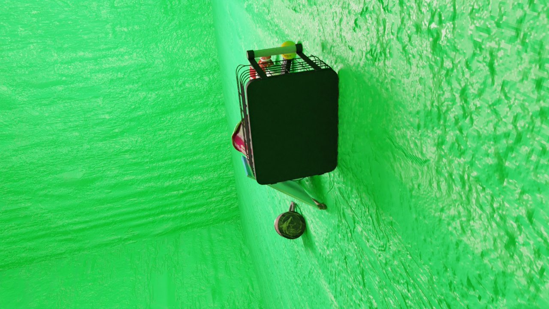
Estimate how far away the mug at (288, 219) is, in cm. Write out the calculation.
Edges: (300, 213), (279, 235)
True size ≈ 8.8 cm
Size in pixels = √((300 − 279)² + (235 − 213)²) = 30 px
Focal length ≈ 390 px
Distance = focal length × true size / size in pixels = 390 × 8.8 / 30 = 114.4 cm
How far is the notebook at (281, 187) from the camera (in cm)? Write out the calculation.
Edges: (243, 165), (325, 204)
True size ≈ 22.6 cm
Size in pixels = √((325 − 243)² + (204 − 165)²) = 91 px
Distance = focal length × true size / size in pixels = 390 × 22.6 / 91 = 96.9 cm
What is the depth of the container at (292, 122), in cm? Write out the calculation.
Edges: (292, 41), (292, 180)
True size ≈ 26.6 cm
Size in pixels = 180 − 41 = 139 px
Distance = focal length × true size / size in pixels = 390 × 26.6 / 139 = 74.6 cm
